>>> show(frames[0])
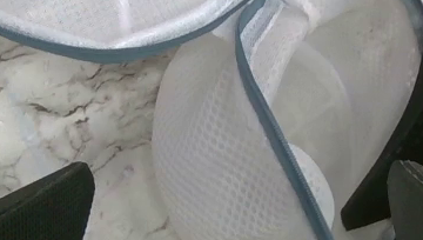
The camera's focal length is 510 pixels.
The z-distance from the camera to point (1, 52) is 255 mm.
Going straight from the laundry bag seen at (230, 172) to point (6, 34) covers 104 mm.
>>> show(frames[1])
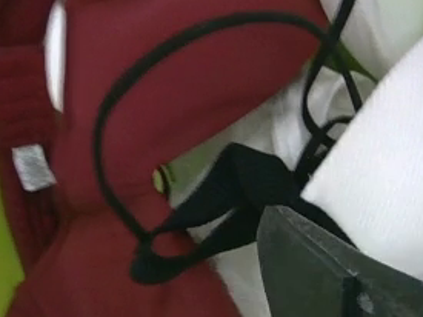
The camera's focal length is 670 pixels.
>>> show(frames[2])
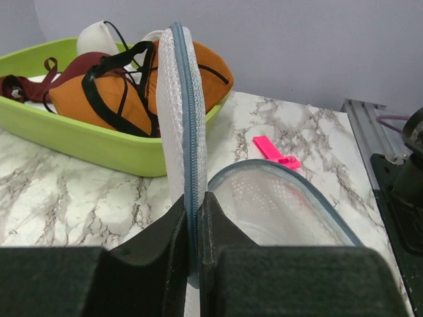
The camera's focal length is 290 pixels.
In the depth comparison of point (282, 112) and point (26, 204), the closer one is point (26, 204).
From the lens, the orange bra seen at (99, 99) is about 345 mm away.
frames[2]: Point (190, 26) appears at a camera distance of 623 mm.
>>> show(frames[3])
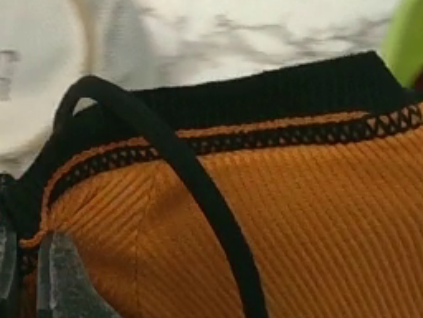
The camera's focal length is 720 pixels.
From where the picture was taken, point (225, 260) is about 145 mm away.
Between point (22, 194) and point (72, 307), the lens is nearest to point (72, 307).
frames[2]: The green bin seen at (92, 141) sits 342 mm from the camera.
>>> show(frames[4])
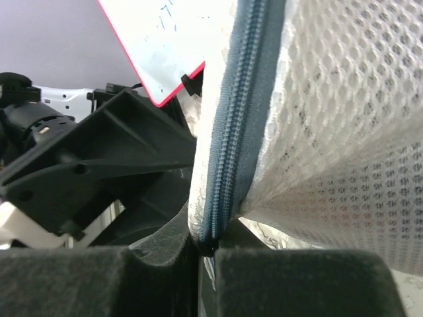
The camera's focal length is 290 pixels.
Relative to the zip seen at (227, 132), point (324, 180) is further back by 27 mm.
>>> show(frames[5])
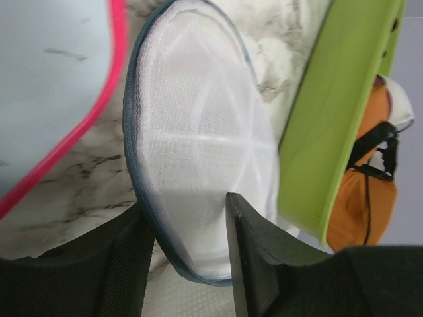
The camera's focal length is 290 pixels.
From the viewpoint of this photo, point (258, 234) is 87 mm away.
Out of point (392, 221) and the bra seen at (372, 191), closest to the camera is the bra seen at (372, 191).
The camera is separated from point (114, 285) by 70 mm.
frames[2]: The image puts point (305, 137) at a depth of 517 mm.
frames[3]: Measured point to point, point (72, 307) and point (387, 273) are 78 mm apart.
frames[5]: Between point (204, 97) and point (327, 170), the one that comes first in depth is point (204, 97).
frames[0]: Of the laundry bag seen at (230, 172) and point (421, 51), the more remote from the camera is point (421, 51).
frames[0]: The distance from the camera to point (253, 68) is 213 mm.
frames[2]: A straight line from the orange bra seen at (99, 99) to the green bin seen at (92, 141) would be 52 mm long.
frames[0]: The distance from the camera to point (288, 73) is 332 mm.
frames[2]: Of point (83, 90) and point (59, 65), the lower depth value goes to point (83, 90).
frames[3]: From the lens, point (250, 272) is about 143 mm away.
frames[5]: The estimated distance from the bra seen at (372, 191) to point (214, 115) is 348 mm.
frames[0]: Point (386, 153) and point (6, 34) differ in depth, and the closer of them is point (6, 34).
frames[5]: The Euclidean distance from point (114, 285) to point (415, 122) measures 716 mm.
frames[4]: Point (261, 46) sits 70 mm from the camera.
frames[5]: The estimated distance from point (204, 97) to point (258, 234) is 88 mm.
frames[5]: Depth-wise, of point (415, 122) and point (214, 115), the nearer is point (214, 115).
